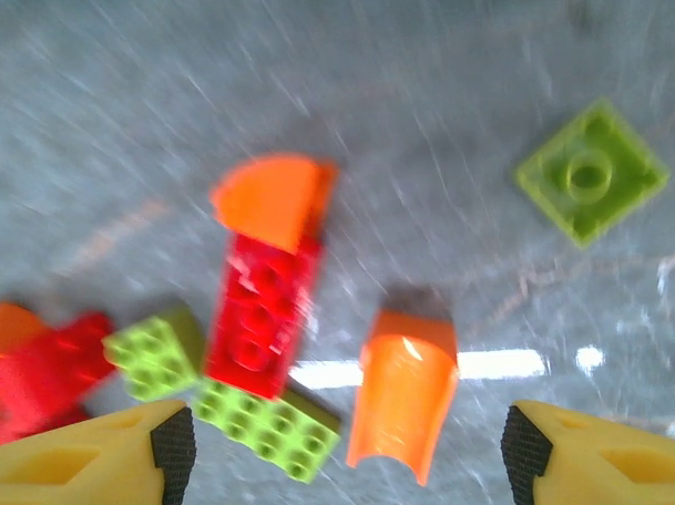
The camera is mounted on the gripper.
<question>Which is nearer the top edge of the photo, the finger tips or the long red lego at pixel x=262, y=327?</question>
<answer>The long red lego at pixel x=262, y=327</answer>
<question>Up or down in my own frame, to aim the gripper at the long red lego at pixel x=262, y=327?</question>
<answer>Down</answer>
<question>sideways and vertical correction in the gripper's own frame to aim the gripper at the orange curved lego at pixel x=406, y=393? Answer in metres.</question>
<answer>Right 0.021 m, down 0.041 m</answer>
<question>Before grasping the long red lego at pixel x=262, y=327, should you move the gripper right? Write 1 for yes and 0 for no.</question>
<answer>0</answer>
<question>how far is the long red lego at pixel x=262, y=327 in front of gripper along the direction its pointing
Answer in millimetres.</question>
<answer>71 mm</answer>
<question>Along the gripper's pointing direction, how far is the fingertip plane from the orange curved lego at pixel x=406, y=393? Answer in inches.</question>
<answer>2.0 in</answer>
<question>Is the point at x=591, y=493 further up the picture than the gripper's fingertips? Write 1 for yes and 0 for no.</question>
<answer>0</answer>
